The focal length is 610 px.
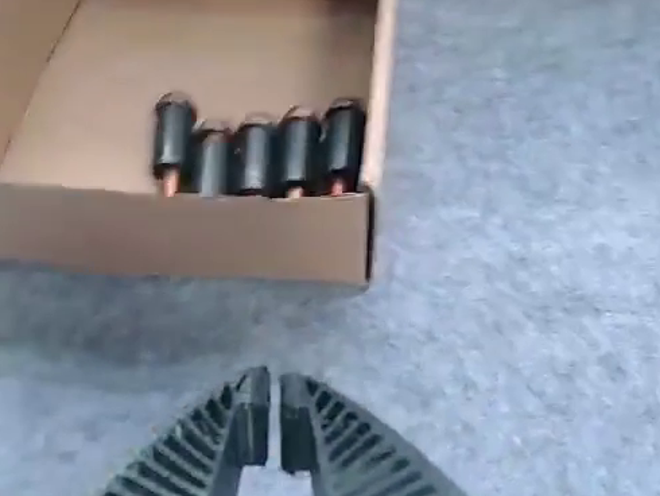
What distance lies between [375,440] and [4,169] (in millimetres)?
246

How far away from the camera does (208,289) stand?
0.26m

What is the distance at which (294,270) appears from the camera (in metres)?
0.24

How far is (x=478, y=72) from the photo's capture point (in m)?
0.30

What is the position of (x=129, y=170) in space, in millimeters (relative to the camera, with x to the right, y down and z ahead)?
(-90, -35, 280)

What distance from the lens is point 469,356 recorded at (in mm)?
224

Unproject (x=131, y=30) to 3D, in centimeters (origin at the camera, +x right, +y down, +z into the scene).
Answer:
(-10.4, -11.4, 32.9)

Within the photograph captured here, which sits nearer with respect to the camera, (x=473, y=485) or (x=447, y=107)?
(x=473, y=485)

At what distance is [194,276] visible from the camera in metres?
0.26

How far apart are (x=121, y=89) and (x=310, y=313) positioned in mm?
155

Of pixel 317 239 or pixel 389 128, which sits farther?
pixel 389 128

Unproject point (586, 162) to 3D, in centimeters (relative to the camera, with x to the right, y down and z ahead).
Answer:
(11.3, -3.8, 26.6)

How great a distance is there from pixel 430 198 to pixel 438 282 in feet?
0.14

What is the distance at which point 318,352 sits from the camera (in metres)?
0.23

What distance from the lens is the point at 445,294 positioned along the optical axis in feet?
0.78

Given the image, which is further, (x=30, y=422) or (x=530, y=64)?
(x=530, y=64)

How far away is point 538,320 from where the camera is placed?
229 mm

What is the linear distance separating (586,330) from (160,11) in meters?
0.27

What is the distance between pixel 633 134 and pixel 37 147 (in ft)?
0.89

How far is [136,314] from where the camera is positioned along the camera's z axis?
26.2 centimetres

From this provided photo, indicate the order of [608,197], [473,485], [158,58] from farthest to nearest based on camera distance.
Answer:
1. [158,58]
2. [608,197]
3. [473,485]

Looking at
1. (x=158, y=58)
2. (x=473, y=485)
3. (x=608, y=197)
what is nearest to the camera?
(x=473, y=485)

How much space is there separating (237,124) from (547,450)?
7.62 inches
